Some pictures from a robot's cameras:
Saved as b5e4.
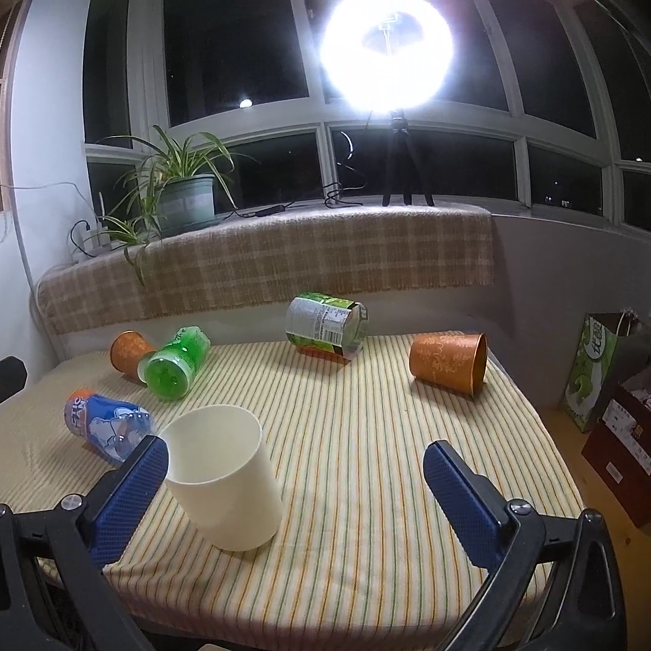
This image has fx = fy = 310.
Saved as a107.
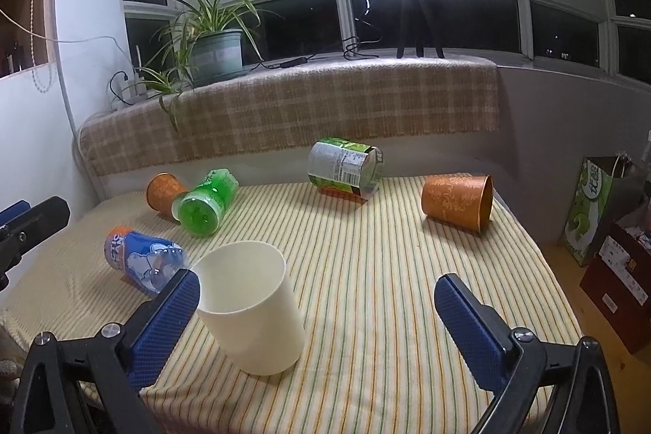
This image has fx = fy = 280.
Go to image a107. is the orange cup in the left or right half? right
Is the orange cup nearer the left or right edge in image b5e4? right
